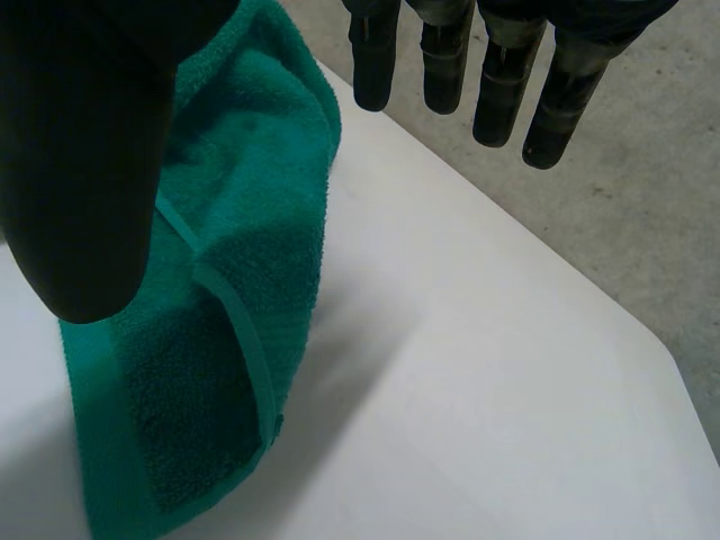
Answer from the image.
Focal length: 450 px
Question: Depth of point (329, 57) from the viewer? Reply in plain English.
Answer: The camera is 73.5cm from point (329, 57).

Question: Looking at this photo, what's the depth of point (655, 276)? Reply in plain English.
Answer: It's roughly 64.8cm from the lens.

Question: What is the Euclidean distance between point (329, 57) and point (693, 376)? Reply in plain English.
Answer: Estimated: 76.4cm.

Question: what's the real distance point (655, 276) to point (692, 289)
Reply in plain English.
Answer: Roughly 5.1cm in a straight line.

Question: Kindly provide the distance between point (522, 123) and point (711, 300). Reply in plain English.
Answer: Roughly 37.2cm.

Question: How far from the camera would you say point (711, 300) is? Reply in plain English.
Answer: 63.0cm or so.

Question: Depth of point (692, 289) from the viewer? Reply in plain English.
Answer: Somewhere near 63.5cm.

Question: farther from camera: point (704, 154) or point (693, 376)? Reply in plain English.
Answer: Point (693, 376) is deeper.

